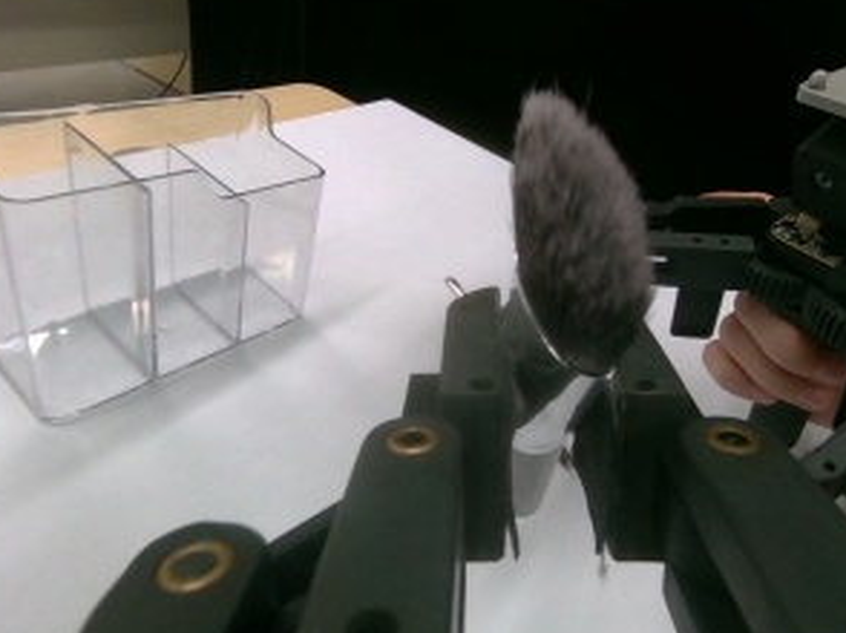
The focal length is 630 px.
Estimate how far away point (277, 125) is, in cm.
50.7
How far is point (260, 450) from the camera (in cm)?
25.9
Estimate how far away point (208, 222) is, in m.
0.24
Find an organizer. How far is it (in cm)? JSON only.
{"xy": [133, 208], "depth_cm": 21.5}
